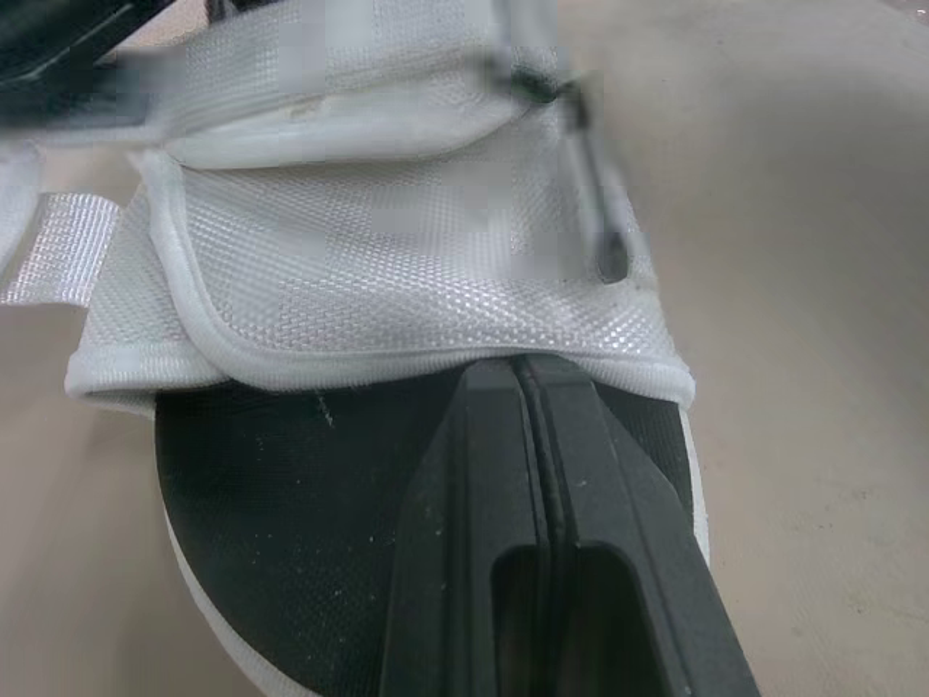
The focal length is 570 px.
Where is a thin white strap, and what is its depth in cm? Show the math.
Pixel: (73, 224)
Edge pixels: (42, 302), (80, 195)
Size in the image = sqrt((80 - 42)^2 + (302 - 195)^2) = 114 px
Actual size: about 2.4 cm
Distance = focal length * actual size / size in the image = 570 * 2.4 / 114 = 12.0 cm
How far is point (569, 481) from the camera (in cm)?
6.2
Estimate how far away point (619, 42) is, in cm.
23.1
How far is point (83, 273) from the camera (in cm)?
12.0
